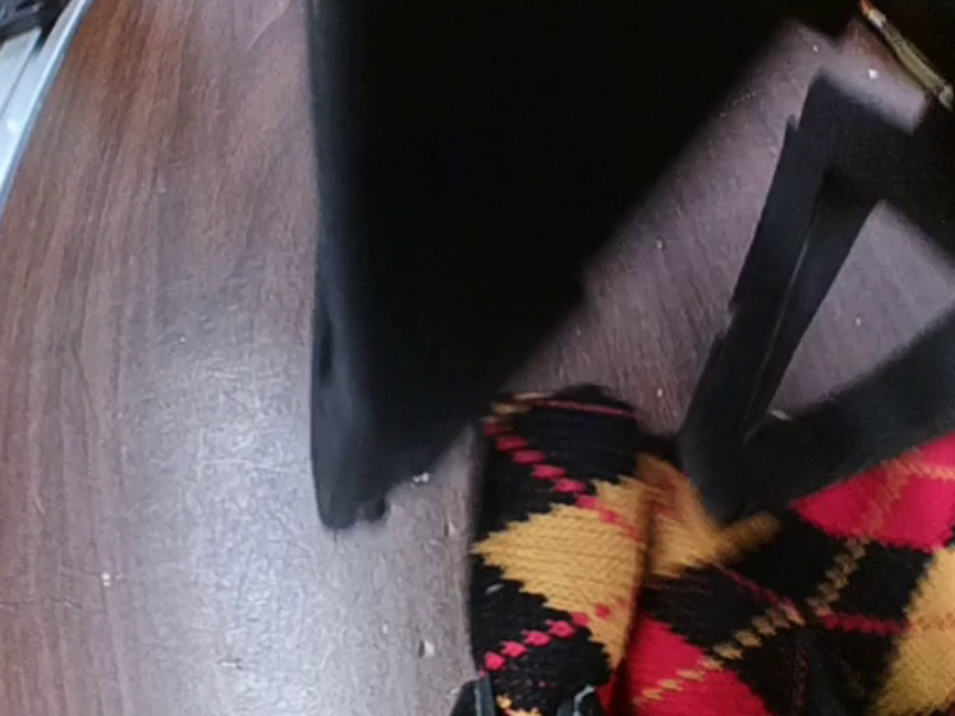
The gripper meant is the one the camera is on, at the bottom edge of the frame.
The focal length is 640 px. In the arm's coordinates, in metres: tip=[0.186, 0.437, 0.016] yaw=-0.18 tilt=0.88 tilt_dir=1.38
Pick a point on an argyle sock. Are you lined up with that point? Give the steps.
Argyle sock: at (884, 557)
Where the gripper would land if lowered straight down: (528, 703)
Gap right in the image ≈ 0.068 m
Gap up in the image ≈ 0.021 m
Image right, in the arm's axes = (cos(yaw), sin(yaw)) = (cos(-0.18), sin(-0.18)) = (0.984, -0.179)
Image up, in the arm's axes = (-sin(yaw), cos(yaw)) = (0.179, 0.984)
Move = gap right · image right + gap up · image up = 0.068 · (0.984, -0.179) + 0.021 · (0.179, 0.984) = (0.071, 0.008) m
Goal = tip + move = (0.186, 0.437) + (0.071, 0.008) = (0.257, 0.445) m
Distance to move = √(0.071² + 0.008²) = 0.071 m
Lined up (within 0.02 m)? 0.071 ≥ 0.02, so no
